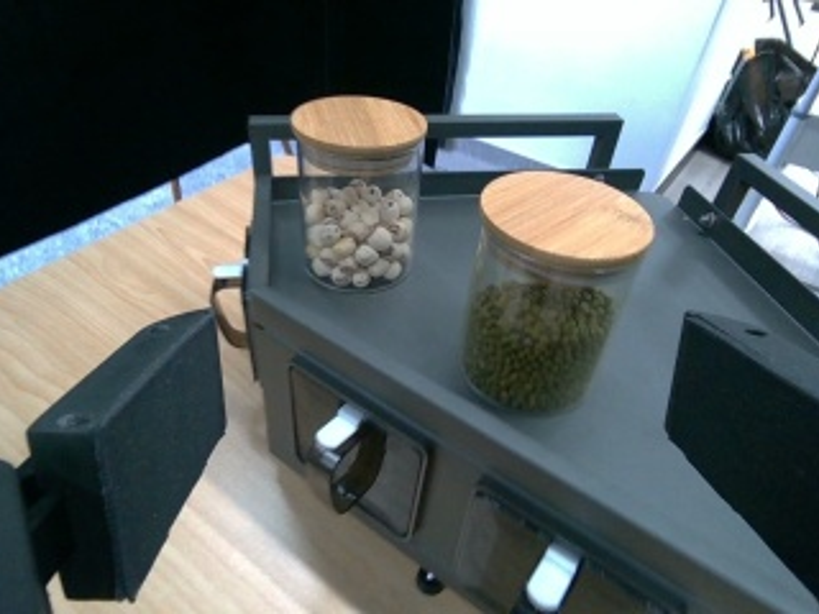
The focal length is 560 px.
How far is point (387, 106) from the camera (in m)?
0.291
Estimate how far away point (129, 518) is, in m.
0.068
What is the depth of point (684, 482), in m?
0.226
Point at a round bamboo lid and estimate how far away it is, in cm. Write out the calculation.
Pixel: (561, 216)
Edges: (483, 200), (652, 242)
Size in the image = √((652 − 483)² + (242 − 200)²) = 174 px
Actual size ≈ 6.4 cm
Depth = focal length × actual size ÷ size in the image = 560 × 6.4 ÷ 174 = 20.6 cm
